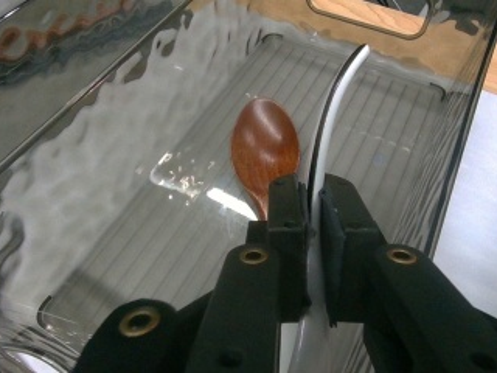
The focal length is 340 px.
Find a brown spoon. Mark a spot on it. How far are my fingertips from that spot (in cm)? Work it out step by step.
Where the fingertips would meet: at (301, 205), depth ≈ 11.2 cm
Brown spoon: at (264, 135), depth ≈ 20.1 cm
Ahead = object depth - fingertip depth = 20.1 - 11.2 = 8.9 cm
Right of the fingertips ≈ -1.4 cm
Down from the fingertips ≈ -3.6 cm
Straight-line distance = √(ahead² + right² + down²) = √(8.9² + (-1.4)² + (-3.6)²) = 9.7 cm
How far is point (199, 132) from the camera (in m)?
0.23
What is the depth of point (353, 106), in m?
0.24
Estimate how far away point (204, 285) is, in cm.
17.7
